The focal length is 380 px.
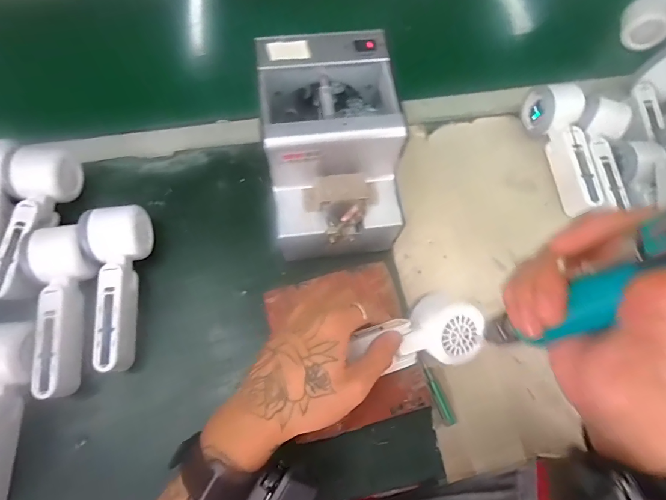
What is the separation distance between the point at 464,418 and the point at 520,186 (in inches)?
11.28

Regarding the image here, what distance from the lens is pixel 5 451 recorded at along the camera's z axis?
0.340 m

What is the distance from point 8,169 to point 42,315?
15.8 centimetres

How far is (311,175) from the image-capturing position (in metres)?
0.372

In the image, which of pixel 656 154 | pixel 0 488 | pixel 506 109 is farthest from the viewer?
pixel 506 109

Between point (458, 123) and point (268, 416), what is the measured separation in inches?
16.37

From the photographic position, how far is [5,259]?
380mm

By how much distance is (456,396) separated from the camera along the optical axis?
38.4 centimetres

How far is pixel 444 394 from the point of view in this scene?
0.389m

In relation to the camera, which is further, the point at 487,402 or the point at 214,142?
the point at 214,142

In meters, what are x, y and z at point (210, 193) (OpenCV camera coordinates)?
(-0.147, -0.068, 0.461)

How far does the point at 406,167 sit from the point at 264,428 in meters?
0.335

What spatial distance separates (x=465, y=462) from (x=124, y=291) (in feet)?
1.215

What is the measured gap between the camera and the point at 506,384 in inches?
15.13

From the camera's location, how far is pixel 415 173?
47.3cm

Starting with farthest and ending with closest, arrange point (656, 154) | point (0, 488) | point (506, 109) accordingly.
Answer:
point (506, 109) → point (656, 154) → point (0, 488)

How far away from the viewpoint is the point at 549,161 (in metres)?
0.480

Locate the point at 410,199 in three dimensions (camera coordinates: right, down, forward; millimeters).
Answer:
(93, -61, 462)

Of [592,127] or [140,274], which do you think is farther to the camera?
[592,127]

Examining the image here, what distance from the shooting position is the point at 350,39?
355mm

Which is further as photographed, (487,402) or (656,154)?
(656,154)

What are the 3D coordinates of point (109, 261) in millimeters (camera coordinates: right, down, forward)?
(-227, 11, 390)

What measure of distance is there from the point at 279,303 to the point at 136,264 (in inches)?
6.56
